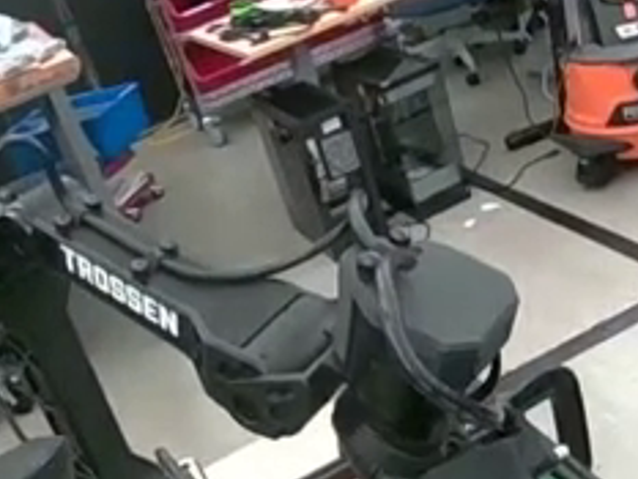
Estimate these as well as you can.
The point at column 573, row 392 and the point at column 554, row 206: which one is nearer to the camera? the point at column 573, row 392
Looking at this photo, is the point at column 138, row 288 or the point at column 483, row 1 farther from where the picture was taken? the point at column 483, row 1
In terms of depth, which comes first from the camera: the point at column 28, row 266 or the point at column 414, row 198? the point at column 28, row 266
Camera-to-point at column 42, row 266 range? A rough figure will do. approx. 0.57 m
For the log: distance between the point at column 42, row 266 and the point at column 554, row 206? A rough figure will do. approx. 2.61 m
